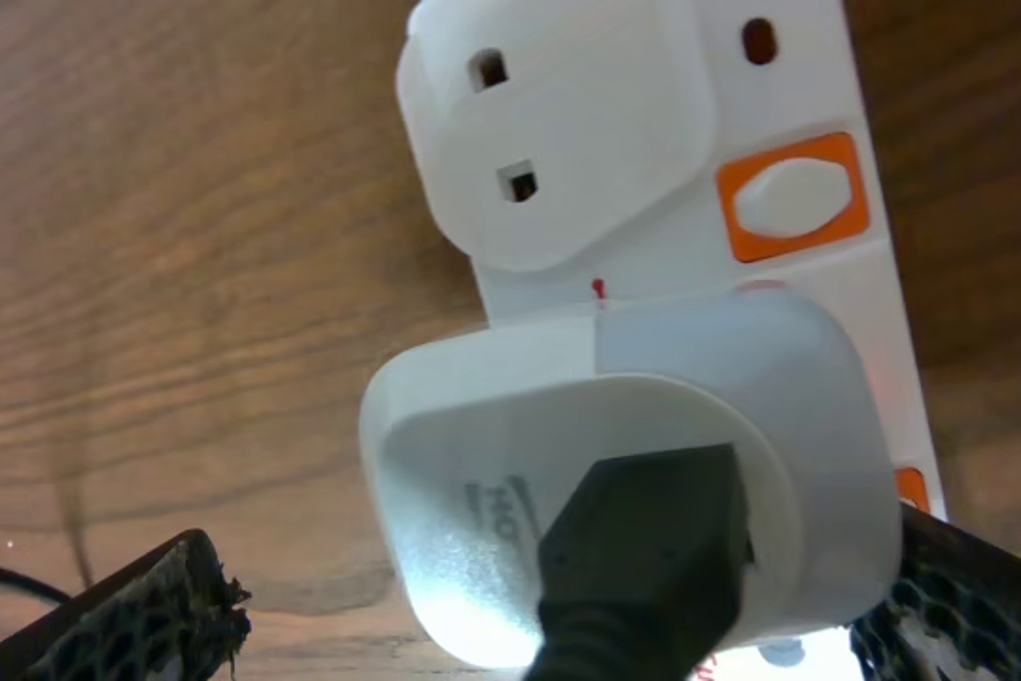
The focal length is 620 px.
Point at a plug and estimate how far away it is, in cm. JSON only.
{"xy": [556, 93], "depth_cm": 9.6}
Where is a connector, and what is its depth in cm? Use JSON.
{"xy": [645, 557], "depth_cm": 4.7}
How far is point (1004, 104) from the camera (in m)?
0.103
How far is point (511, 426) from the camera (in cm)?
7.7
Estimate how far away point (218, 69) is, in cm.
14.7
